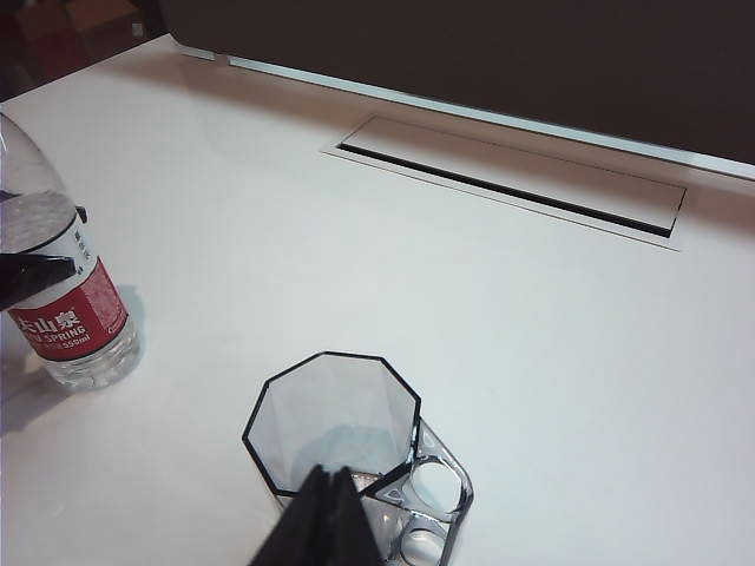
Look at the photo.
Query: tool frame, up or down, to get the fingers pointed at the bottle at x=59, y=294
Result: Down.
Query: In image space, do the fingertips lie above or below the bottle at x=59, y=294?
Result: Below.
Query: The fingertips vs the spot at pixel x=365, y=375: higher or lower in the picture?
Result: Lower.
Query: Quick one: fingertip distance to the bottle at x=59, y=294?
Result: ~287 mm.
